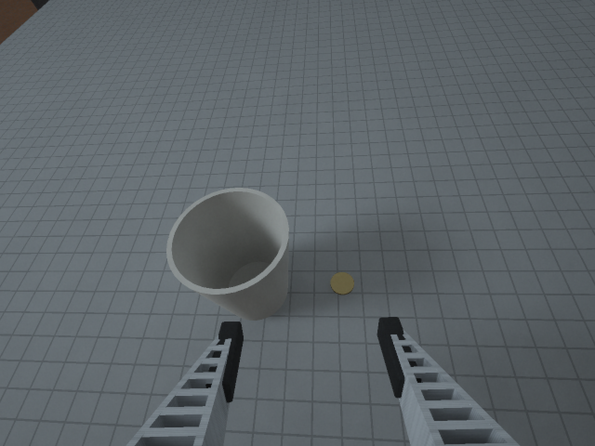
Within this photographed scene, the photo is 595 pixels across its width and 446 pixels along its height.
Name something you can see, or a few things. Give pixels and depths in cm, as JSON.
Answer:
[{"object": "coin", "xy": [342, 283], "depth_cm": 23.8}, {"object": "cup", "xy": [233, 251], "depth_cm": 23.6}]

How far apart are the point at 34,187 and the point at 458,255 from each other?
1.387ft

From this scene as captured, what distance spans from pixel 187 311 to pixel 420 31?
18.32 inches

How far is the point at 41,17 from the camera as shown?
1.975 ft

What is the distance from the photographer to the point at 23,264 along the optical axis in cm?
28.0

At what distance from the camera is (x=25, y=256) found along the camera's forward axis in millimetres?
284

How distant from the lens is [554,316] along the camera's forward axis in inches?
8.34

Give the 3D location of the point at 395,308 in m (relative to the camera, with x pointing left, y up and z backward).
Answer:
(-0.071, -0.061, -0.226)

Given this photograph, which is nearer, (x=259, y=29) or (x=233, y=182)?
(x=233, y=182)

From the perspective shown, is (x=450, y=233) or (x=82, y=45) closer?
(x=450, y=233)

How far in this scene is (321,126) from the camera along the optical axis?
1.127 ft

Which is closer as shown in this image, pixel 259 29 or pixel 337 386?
pixel 337 386

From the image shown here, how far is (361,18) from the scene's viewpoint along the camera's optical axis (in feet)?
1.552

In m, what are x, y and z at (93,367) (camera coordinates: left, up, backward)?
(0.146, -0.103, -0.223)

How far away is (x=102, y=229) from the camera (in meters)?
0.293

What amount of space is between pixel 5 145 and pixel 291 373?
1.446ft

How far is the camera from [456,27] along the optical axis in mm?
431

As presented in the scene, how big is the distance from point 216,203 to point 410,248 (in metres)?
0.155
